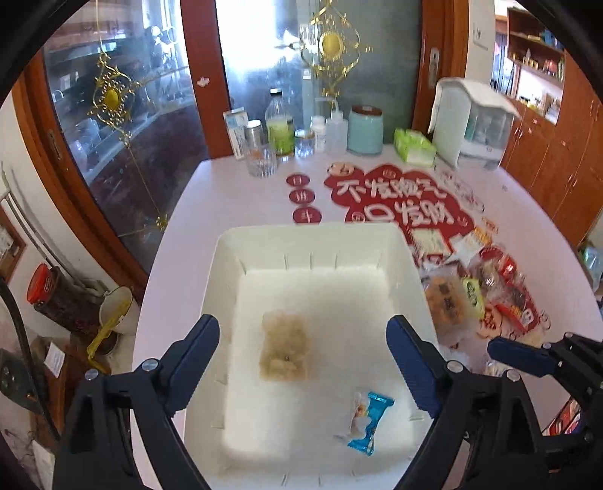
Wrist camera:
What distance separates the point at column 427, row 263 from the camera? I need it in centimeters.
It's about 34.3cm away.
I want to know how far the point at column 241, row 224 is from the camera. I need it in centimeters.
Close to 43.7cm.
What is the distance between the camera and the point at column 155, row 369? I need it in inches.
The camera is 2.5in from the point at column 155, row 369.
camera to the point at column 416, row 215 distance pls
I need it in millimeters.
Roughly 437mm.
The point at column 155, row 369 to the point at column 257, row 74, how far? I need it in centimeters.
Around 69.2cm, point to point.
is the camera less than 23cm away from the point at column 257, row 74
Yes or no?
no
